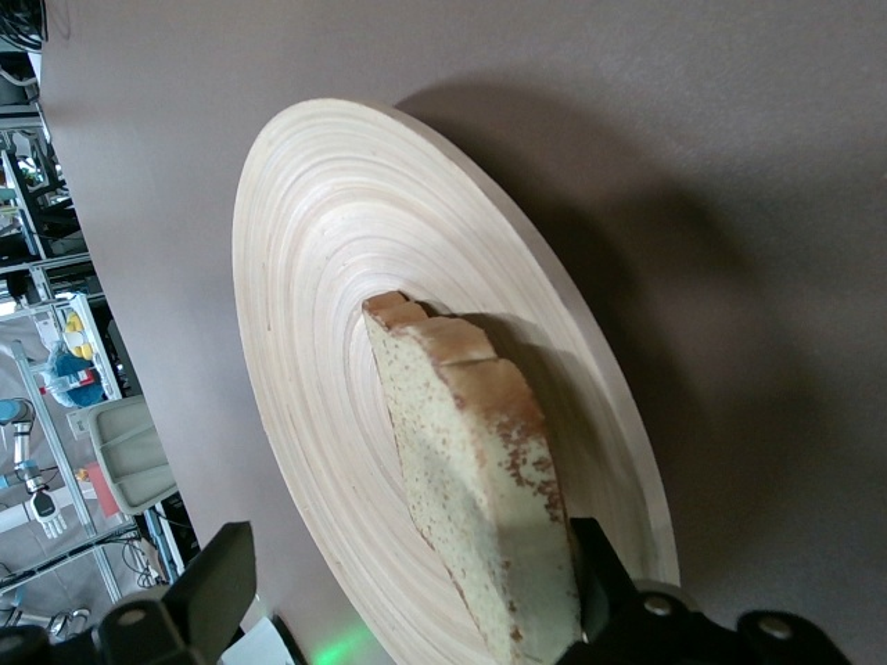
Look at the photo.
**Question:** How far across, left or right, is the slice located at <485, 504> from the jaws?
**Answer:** Right: 2.1 centimetres

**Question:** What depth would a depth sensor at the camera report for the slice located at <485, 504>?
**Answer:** 13.9 centimetres

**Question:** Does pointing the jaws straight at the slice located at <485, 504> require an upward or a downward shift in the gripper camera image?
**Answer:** Up

